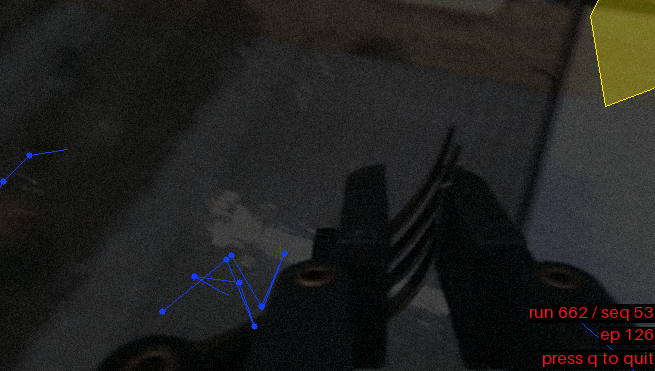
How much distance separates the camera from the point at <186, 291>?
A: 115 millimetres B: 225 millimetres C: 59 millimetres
B
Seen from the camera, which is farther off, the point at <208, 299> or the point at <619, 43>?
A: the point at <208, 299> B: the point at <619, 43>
B
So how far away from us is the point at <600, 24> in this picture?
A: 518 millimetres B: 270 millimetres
B
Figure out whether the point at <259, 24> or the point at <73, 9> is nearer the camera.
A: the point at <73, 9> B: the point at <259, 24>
B
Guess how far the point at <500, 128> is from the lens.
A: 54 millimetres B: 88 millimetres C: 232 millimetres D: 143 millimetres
C
